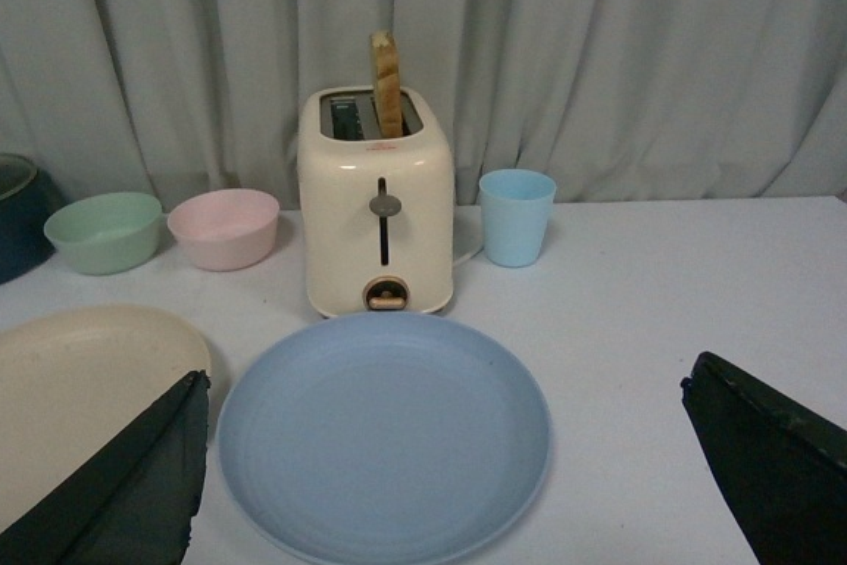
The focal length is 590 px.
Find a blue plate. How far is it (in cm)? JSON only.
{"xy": [384, 440], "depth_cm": 40.9}
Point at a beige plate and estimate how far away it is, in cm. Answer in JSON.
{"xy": [33, 412], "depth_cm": 44.1}
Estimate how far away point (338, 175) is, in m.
0.457
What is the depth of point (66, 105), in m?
0.631
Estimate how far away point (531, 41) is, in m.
0.602
